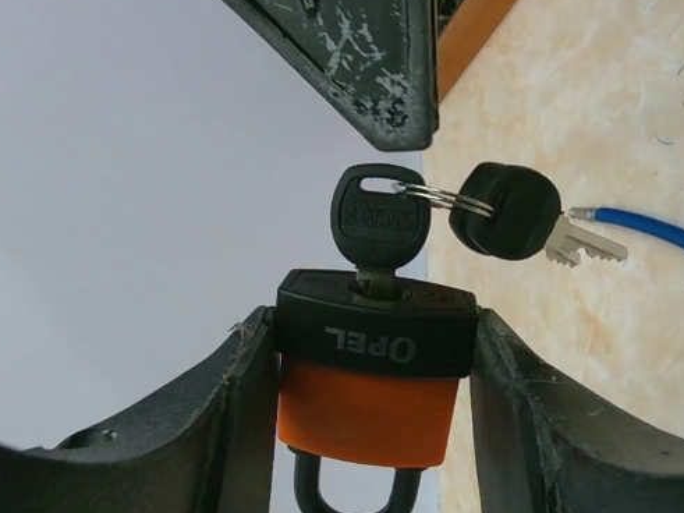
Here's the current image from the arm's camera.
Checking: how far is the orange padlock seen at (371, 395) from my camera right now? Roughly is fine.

I'd say 13 centimeters.

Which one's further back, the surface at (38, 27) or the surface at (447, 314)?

The surface at (38, 27) sits farther back.

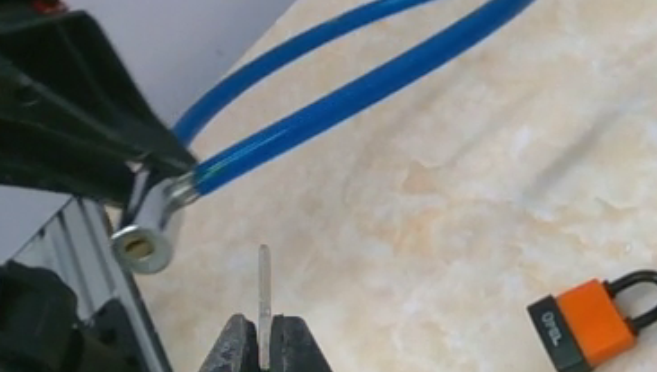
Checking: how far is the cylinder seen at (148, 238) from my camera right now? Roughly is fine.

I'd say 31 centimeters.

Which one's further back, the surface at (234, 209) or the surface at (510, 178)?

The surface at (234, 209) sits farther back.

